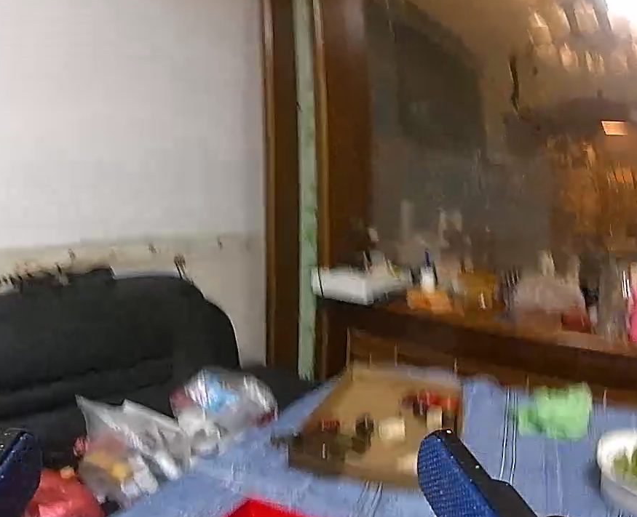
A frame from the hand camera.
### Pick the farther one: the brown cardboard tray seen at (400, 393) or the point at (204, 227).
The point at (204, 227).

### Tell me the distance from the camera to the point at (272, 270). Measure in m.
1.58 m.

### Distance from the brown cardboard tray seen at (400, 393) to the point at (608, 225)? Measure in m.
0.71 m.

### What's the camera depth reading for the point at (361, 450)? Measure in m.
0.55 m.

### am i right that the point at (88, 417) is further from camera than the point at (377, 231)
No.

### the depth at the point at (608, 225)? Measure in m.
0.96 m.

